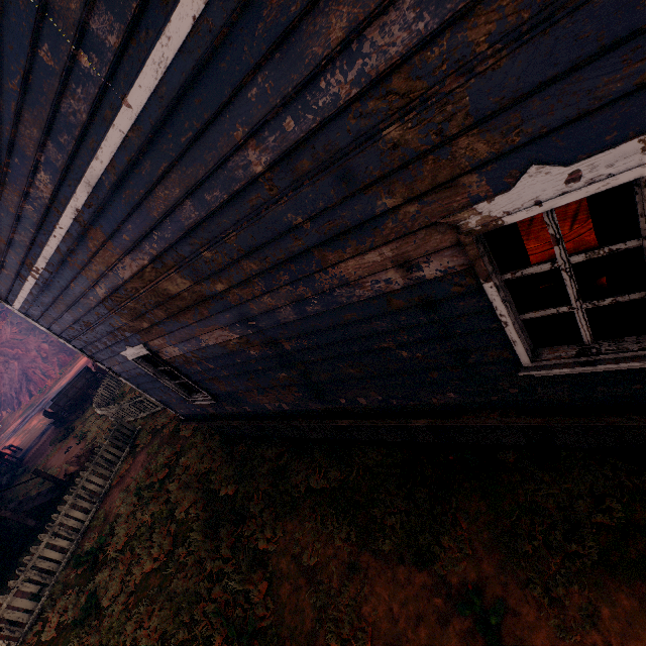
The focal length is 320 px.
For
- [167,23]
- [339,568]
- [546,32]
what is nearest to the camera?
[546,32]

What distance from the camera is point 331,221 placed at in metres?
2.36

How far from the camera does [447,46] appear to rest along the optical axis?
148 centimetres

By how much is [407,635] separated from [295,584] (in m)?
1.88

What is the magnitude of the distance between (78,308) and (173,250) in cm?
300

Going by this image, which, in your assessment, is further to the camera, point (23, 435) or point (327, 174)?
point (23, 435)

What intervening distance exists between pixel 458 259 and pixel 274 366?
287cm

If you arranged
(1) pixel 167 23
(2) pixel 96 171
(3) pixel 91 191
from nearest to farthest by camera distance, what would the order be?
(1) pixel 167 23 → (2) pixel 96 171 → (3) pixel 91 191

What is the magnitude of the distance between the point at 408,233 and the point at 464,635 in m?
4.14

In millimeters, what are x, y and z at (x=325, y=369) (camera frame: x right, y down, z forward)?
(31, 581, 4000)

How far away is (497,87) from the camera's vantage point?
1510 millimetres

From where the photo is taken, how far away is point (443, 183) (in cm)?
191

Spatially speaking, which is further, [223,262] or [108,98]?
[223,262]

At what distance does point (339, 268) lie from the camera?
269cm

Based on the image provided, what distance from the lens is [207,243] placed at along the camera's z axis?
9.81 feet

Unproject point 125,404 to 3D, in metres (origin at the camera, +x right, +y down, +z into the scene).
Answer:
(-7.59, 3.13, 12.43)

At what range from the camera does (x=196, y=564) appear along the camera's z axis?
6094 mm

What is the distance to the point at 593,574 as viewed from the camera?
302 centimetres

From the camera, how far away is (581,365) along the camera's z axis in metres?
2.49

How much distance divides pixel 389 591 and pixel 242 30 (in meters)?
5.57

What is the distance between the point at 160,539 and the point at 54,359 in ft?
153

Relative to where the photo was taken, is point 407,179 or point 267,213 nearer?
point 407,179

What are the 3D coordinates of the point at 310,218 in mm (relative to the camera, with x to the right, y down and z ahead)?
(-94, -781, 2414)
